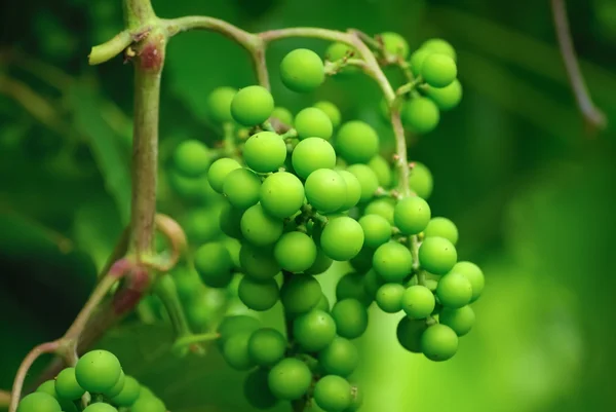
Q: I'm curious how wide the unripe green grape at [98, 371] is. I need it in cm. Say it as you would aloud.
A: one centimetre
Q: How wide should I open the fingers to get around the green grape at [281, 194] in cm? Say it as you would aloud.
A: one centimetre
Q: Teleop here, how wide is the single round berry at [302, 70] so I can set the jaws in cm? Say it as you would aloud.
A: one centimetre
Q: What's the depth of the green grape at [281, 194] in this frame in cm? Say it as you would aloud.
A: thirty-two centimetres
